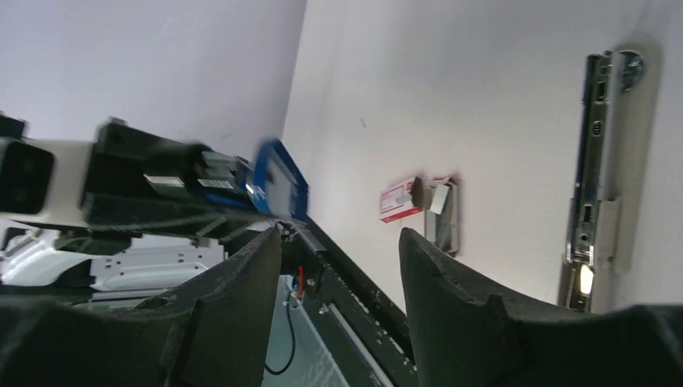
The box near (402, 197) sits 15.9 inches from the camera.
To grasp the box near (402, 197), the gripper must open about 1.6 inches.
